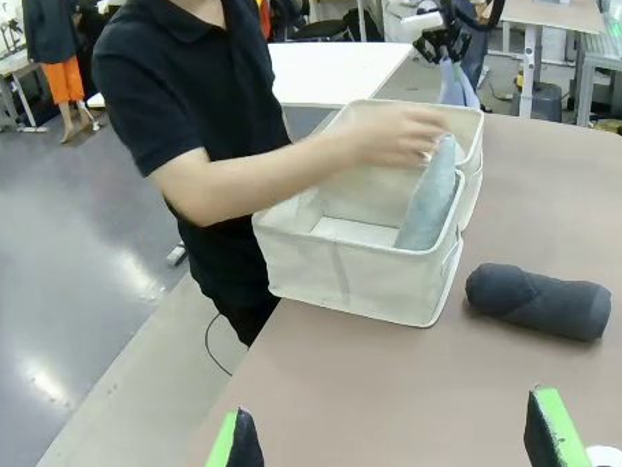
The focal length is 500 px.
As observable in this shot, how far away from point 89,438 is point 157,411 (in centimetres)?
29.2

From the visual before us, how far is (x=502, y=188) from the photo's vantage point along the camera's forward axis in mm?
933

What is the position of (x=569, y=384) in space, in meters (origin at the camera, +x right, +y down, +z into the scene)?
(0.346, 0.198, 0.579)

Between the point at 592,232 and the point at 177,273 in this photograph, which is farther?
the point at 177,273

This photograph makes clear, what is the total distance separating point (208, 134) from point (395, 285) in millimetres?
378

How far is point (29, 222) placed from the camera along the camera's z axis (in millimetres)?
2877

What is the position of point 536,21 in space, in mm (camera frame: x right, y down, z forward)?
(977, -956, 1899)

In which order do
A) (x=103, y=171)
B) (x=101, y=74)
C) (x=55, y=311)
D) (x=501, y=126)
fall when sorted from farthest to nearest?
(x=103, y=171)
(x=55, y=311)
(x=501, y=126)
(x=101, y=74)

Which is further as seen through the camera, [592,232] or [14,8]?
[14,8]

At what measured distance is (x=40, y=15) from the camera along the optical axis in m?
3.097

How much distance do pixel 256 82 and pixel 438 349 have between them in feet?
1.697

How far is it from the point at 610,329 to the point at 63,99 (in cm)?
401.1

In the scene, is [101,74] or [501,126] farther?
[501,126]

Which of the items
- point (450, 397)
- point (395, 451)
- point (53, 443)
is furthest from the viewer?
point (53, 443)

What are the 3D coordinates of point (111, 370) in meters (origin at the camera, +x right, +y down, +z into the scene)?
(-0.814, 0.538, 1.842)

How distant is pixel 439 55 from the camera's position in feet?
3.103

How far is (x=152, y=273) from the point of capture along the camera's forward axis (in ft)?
7.518

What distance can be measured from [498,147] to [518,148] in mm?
48

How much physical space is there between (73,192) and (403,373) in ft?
9.898

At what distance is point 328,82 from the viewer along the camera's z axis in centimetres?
151.4

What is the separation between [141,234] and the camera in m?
2.567

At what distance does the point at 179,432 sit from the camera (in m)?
1.584

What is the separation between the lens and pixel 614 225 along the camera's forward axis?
31.82 inches
